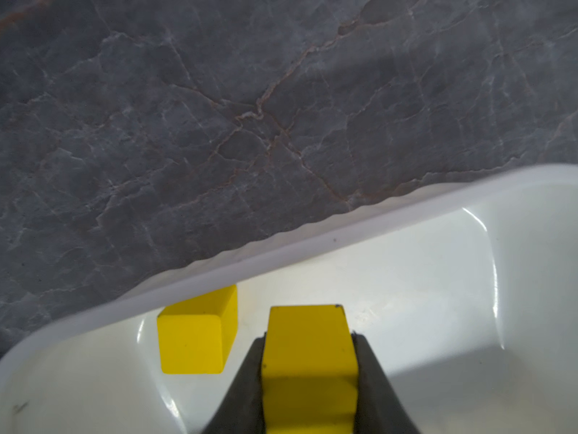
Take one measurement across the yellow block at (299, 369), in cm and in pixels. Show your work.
True span: about 2.7 cm
Opposite edges: (261, 369), (357, 369)
Apparent span = 357 - 261 = 96 px
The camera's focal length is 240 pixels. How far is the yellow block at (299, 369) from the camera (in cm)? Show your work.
Distance = focal length * true span / apparent span = 240 * 2.7 / 96 = 6.8 cm
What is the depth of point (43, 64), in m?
0.120
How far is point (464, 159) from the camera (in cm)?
13.8
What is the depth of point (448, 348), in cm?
15.8
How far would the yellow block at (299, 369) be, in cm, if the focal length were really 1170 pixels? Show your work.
Distance = focal length * true span / apparent span = 1170 * 2.7 / 96 = 32.9 cm
